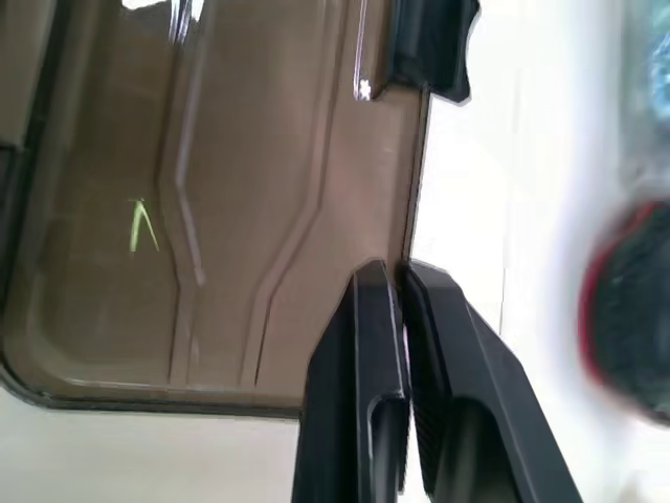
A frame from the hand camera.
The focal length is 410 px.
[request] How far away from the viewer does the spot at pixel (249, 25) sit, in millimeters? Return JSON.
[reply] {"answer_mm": 106}
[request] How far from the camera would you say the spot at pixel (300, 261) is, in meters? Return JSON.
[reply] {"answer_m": 0.112}
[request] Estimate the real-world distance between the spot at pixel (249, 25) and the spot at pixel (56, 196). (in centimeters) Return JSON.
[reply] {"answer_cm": 6.3}
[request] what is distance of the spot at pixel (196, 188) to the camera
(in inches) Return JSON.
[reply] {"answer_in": 4.1}
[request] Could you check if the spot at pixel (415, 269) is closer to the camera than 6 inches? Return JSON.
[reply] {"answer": true}
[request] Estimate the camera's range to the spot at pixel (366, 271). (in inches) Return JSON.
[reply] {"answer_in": 3.3}
